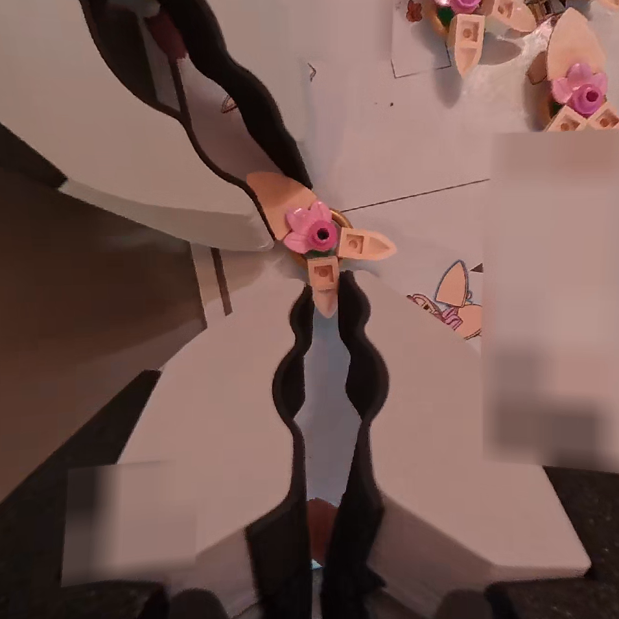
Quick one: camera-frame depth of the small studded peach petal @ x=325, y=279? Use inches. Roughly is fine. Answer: 6 inches.
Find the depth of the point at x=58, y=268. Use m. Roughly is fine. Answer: 0.16 meters.
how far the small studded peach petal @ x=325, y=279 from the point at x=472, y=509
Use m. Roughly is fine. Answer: 0.09 meters.
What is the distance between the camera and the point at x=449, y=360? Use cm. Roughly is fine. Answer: 10 centimeters.
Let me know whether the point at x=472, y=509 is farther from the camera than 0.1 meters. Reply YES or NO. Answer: NO.
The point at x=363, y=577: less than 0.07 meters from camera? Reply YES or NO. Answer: NO.
